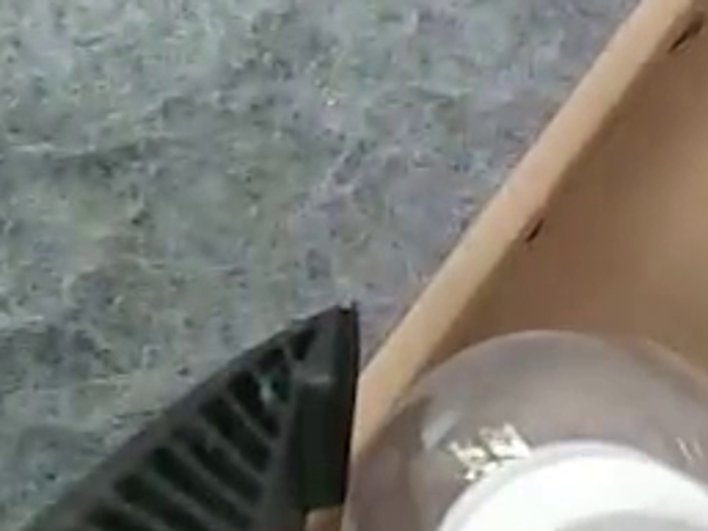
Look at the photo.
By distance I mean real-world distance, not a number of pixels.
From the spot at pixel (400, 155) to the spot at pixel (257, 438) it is 104mm.
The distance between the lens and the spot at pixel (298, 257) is 212mm.
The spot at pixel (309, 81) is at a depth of 214mm.
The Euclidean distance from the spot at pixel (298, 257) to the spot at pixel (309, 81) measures 30mm.
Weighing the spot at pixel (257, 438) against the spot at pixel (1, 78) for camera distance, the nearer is the spot at pixel (257, 438).
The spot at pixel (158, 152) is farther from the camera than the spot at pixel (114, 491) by 108mm.
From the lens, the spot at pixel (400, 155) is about 212mm away.
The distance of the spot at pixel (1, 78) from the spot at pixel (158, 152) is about 30mm.
